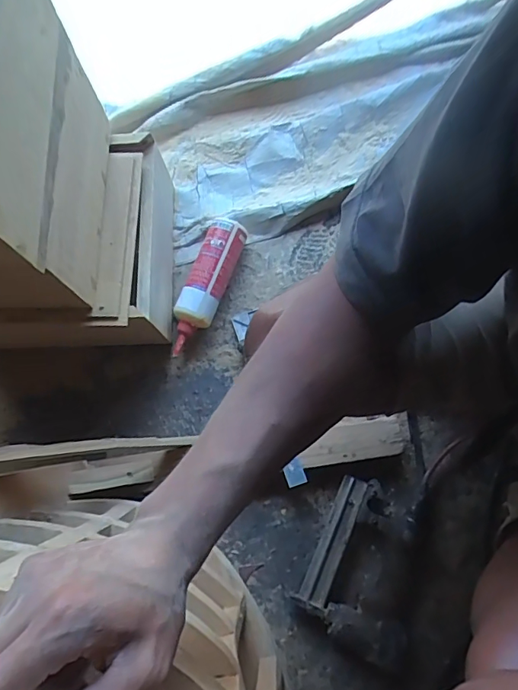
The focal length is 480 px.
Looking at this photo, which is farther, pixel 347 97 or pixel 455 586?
pixel 347 97

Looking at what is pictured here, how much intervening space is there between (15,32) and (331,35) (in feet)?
2.061

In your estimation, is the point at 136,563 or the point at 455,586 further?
the point at 455,586

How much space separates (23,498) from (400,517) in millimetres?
537

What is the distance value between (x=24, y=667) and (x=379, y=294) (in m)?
0.279

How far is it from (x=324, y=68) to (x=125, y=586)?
930 mm

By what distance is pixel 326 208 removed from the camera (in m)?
0.844

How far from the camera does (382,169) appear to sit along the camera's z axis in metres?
0.337

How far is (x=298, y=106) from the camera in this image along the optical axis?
88.8 cm

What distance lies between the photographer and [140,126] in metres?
0.876

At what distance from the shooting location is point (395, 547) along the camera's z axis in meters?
0.717

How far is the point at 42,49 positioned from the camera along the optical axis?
0.581 meters

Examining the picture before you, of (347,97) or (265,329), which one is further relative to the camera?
(347,97)

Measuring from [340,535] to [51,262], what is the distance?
54.9 centimetres

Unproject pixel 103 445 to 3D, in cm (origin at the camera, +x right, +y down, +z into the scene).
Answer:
(-19.2, 12.4, 60.2)

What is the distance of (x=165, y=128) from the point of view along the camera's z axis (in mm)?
896

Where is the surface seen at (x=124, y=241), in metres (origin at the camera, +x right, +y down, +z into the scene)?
(-0.197, -0.152, 0.709)

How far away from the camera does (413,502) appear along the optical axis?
73.5 cm

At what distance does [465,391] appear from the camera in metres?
0.501

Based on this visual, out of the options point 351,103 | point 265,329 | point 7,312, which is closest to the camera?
point 265,329

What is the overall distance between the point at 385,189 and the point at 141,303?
44.8 centimetres

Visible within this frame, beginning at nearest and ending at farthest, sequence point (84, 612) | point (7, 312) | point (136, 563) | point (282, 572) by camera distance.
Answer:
point (84, 612)
point (136, 563)
point (7, 312)
point (282, 572)

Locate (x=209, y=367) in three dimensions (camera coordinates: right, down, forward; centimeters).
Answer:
(-8.5, 3.8, 82.1)
